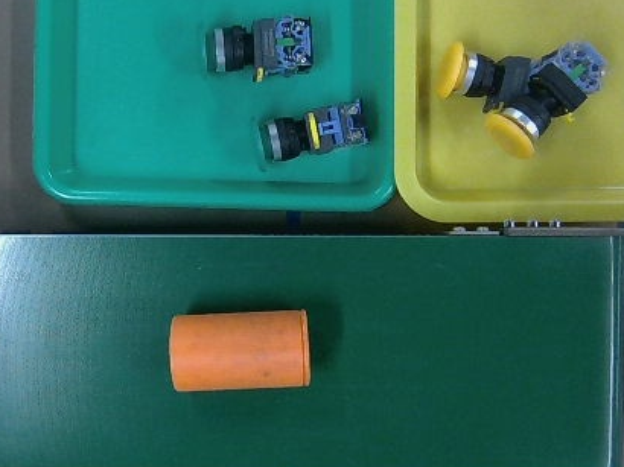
> I'm about to grab the orange cylinder at (257, 350). How wide is it, in centimetres? A rough figure will do.
4
> What's the span of the orange cylinder at (257, 350) along its longest direction, in centimetres? A rough figure will do.
8
> i need the depth for the orange cylinder at (257, 350)
(Unit: centimetres) A rough figure will do.
42
